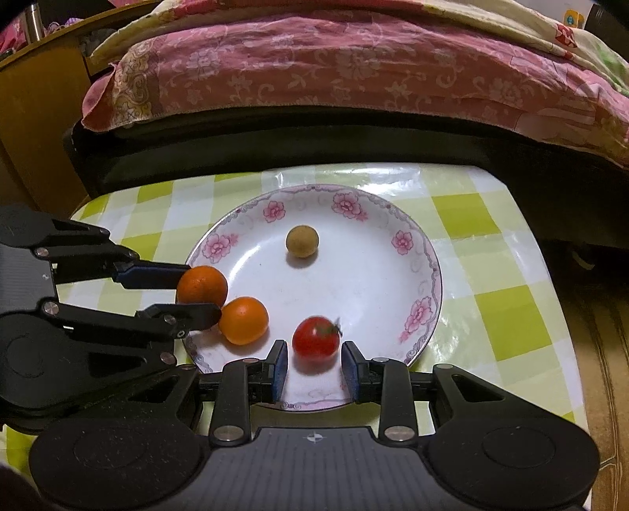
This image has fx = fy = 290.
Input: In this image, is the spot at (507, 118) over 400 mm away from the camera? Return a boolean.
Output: False
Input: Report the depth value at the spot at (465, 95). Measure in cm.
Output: ~23 cm.
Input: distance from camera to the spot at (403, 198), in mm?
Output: ~269 mm.
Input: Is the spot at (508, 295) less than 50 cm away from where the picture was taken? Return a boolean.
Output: True
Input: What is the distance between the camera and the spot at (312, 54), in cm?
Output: ~23 cm.
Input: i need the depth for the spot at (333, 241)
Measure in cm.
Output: ~24 cm.
